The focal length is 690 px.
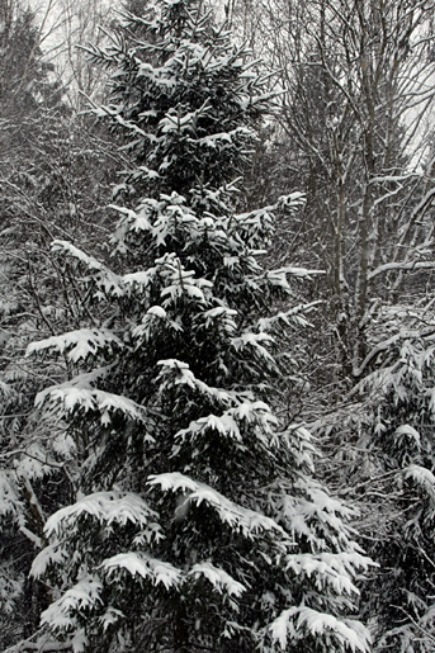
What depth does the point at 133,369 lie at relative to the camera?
6.49m

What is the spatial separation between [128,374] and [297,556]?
2.24 m

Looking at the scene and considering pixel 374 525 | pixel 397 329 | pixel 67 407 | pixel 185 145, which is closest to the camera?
pixel 67 407

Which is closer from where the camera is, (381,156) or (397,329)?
(397,329)

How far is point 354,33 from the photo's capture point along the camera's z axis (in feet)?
38.6

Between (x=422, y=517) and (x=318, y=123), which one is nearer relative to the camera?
(x=422, y=517)

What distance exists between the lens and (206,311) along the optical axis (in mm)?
6095

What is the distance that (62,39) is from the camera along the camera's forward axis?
19.9 metres

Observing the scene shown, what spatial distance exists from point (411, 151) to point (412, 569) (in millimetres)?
8215

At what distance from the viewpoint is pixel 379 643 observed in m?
9.06

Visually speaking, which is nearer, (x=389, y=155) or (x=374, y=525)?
(x=374, y=525)

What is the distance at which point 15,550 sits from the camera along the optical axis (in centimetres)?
1253

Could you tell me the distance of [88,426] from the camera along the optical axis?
6.29 metres

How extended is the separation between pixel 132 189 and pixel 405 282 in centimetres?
697

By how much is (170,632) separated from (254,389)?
252 cm

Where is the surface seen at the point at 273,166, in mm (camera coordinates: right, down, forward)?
(1000, -2901, 12763)

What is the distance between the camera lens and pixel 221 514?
5.38m

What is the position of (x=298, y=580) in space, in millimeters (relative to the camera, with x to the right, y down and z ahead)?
(698, 2196, 5908)

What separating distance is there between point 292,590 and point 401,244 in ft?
22.8

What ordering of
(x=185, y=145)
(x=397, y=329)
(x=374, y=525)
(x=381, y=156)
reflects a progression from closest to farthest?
1. (x=185, y=145)
2. (x=374, y=525)
3. (x=397, y=329)
4. (x=381, y=156)

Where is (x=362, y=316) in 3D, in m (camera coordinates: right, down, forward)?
(2.26, -0.15, 10.97)

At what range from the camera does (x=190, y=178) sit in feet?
23.2

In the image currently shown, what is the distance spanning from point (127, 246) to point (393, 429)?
194 inches
